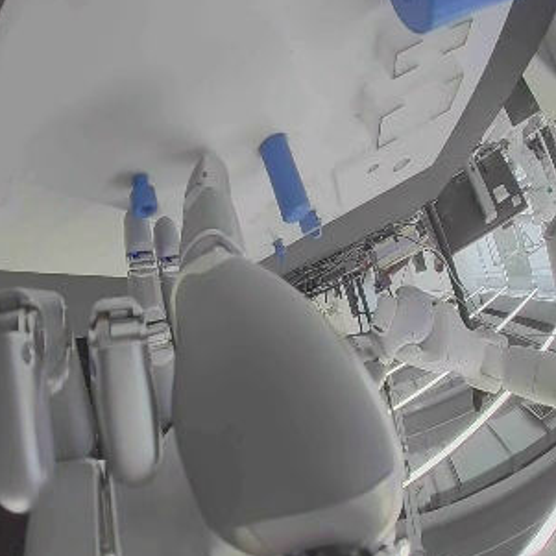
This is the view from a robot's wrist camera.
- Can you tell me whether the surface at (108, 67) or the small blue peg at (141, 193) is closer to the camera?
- The surface at (108, 67).
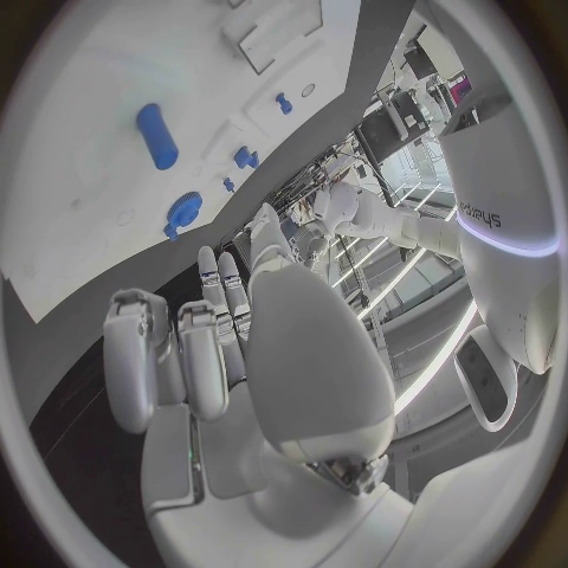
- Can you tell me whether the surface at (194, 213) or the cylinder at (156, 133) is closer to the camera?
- The cylinder at (156, 133).
